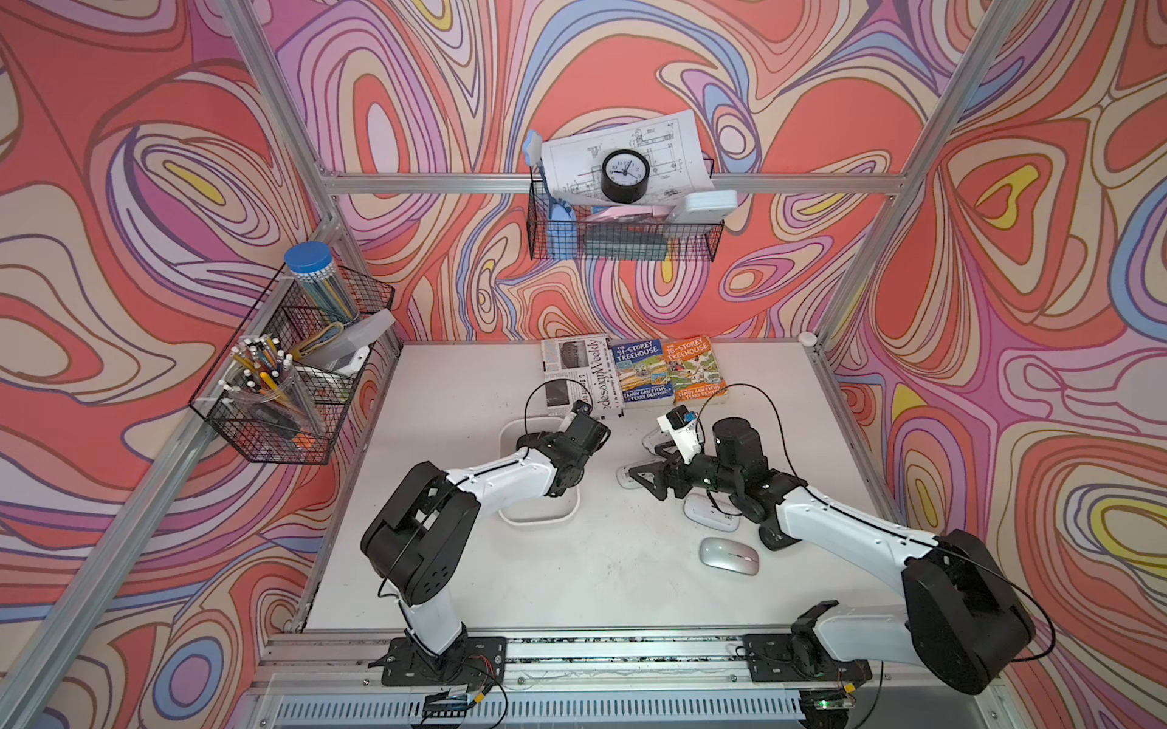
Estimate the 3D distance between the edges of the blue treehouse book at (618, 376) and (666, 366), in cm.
12.6
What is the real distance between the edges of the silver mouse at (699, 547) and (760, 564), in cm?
11.4
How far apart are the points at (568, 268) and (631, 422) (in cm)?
40.6
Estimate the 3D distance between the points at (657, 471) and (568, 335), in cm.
60.9
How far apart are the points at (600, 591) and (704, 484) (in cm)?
29.2
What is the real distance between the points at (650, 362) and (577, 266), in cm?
30.2
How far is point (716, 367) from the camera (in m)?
1.126
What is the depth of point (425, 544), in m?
0.468
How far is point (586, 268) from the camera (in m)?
1.098
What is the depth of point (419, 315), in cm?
119.1
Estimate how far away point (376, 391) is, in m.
1.173
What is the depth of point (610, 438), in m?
0.773
